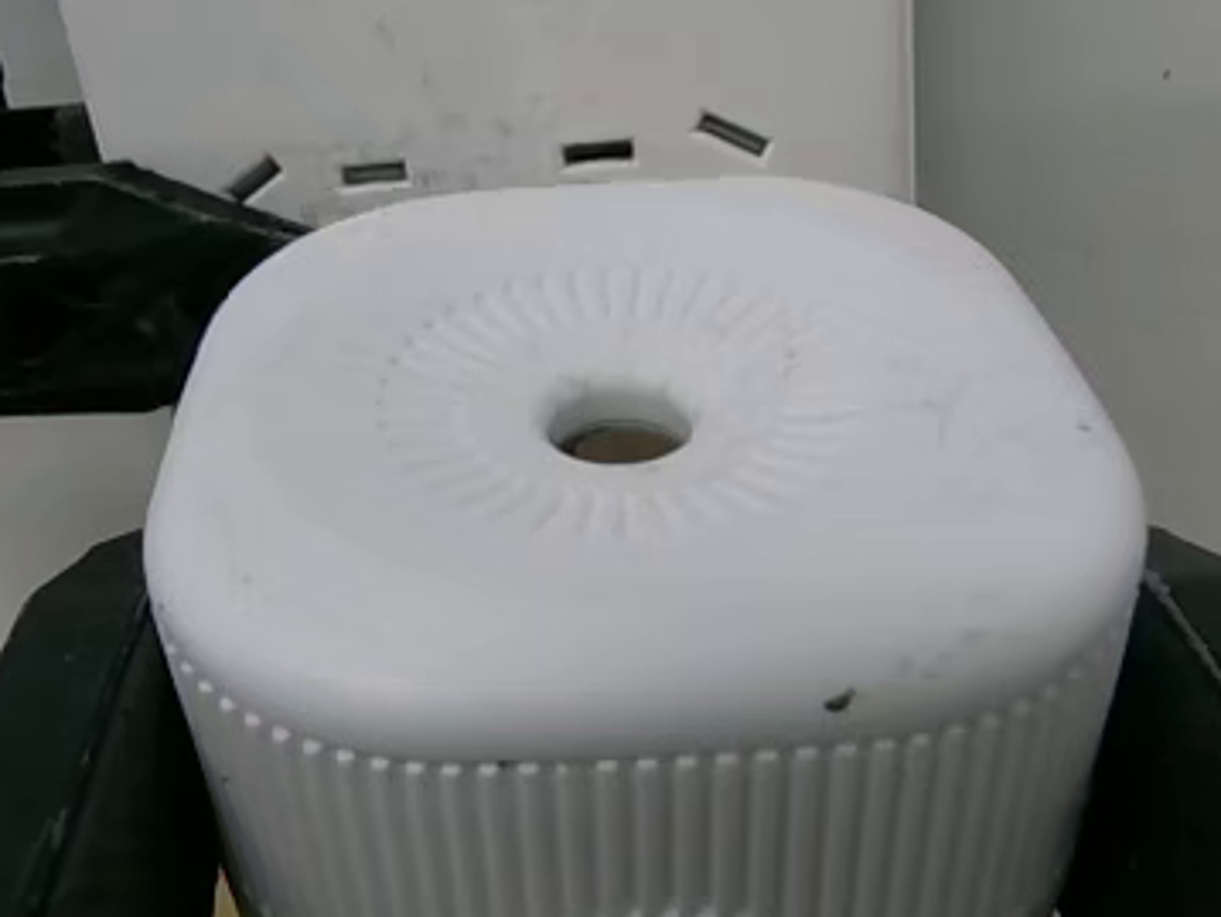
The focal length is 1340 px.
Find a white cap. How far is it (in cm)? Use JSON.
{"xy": [649, 789], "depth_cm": 6.3}
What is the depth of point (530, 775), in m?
0.06
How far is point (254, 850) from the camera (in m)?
0.07
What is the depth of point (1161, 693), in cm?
7.5
